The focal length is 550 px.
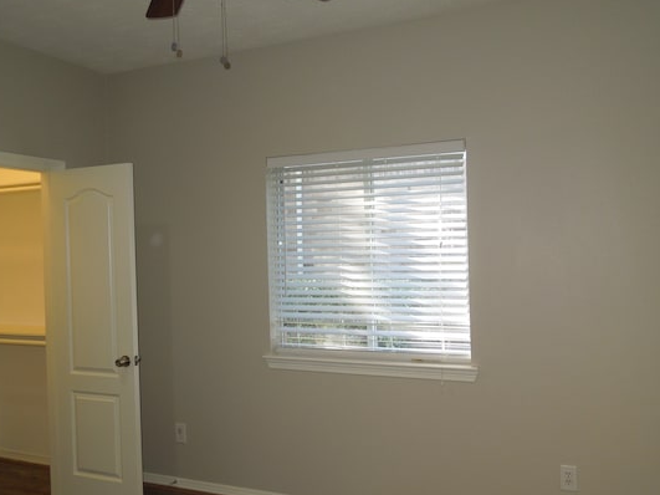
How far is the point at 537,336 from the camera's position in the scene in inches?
113

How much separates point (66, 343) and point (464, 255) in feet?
8.13

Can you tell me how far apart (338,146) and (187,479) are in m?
2.41

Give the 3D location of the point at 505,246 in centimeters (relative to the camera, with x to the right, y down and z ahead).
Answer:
(92, 0, 292)

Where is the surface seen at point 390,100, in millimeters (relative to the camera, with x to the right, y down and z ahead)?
(346, -837, 3150)

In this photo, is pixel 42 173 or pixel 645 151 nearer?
pixel 645 151

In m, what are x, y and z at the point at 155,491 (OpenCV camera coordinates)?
(-1.15, 1.62, 3.66)

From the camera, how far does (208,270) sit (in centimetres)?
360

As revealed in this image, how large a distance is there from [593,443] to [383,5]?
8.06ft

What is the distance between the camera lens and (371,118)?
3.20 m

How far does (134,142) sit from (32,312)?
1.73 metres

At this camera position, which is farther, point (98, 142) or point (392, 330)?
point (98, 142)

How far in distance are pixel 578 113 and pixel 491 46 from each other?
57 centimetres

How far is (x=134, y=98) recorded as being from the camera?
3.85 meters

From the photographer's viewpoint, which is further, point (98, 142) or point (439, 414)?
point (98, 142)

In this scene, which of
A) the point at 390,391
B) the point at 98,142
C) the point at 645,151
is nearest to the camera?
the point at 645,151

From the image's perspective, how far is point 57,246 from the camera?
345cm

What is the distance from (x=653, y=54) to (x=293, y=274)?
2.21 m

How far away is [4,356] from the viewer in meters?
4.39

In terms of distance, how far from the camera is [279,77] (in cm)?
342

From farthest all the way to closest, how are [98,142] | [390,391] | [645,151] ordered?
[98,142] → [390,391] → [645,151]

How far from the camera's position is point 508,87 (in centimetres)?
291

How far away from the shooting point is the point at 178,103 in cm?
371
